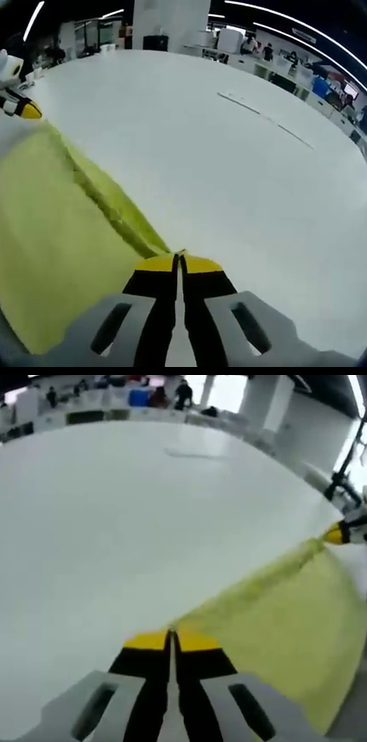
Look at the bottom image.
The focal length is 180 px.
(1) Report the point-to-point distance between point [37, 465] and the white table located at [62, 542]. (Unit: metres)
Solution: A straight line from point [37, 465] to the white table located at [62, 542] would be 0.298 metres long.
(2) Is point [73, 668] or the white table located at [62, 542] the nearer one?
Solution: Of the white table located at [62, 542] and point [73, 668], the one nearer the lens is point [73, 668].
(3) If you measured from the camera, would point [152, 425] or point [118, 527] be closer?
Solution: In the comparison between point [152, 425] and point [118, 527], the closer to the camera is point [118, 527].
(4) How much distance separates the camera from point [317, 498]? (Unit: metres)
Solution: In camera coordinates, point [317, 498] has a depth of 0.563 metres.
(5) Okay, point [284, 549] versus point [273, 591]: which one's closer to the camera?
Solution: Of point [284, 549] and point [273, 591], nearest the camera position is point [273, 591].
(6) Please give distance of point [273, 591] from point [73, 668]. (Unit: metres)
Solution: The vector from point [273, 591] to point [73, 668] has a length of 0.217 metres.
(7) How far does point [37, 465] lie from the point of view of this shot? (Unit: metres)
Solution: In camera coordinates, point [37, 465] has a depth of 0.273 metres.
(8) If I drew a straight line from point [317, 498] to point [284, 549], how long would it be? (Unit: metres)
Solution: The vector from point [317, 498] to point [284, 549] has a length of 0.543 metres.
